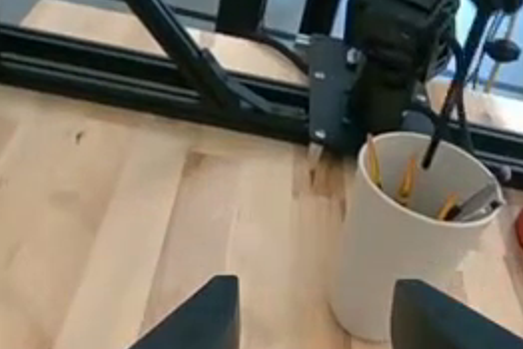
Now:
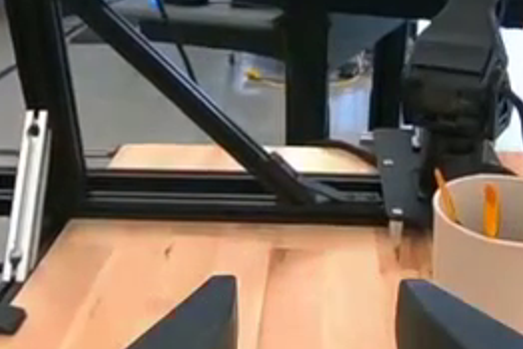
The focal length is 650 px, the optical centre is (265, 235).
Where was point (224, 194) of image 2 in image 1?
[145, 81]
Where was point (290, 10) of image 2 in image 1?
out of view
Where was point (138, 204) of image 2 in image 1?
[53, 77]
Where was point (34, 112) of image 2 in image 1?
out of view
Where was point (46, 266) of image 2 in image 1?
out of view
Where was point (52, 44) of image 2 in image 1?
out of view
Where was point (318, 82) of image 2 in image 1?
out of view
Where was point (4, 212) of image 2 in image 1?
out of view
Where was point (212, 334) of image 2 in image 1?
on the gripper
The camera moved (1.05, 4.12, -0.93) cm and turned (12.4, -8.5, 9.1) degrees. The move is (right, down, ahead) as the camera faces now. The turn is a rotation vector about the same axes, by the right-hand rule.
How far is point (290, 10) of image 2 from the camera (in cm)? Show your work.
Same point in image 1: out of view, so can't triangulate
Estimated depth ≈ 106.0 cm
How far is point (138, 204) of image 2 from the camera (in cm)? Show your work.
Same point in image 1: (53, 77)
Lens distortion: small
Without the rotation = (53, 77) rotated by (-12.4, 8.5, -9.1) degrees = (149, 249)
Parallax in y = 249 - 204 = 45 px
Pixels from centre = 249 - 235 = 14 px
Depth = (focal length * move down - pixels from centre * move ahead) / parallax = (650 * 4.12 - 14 * (-0.93)) / 45 = (2678 - (-13.02)) / 45 = 2691.02 / 45 = 59.8 cm
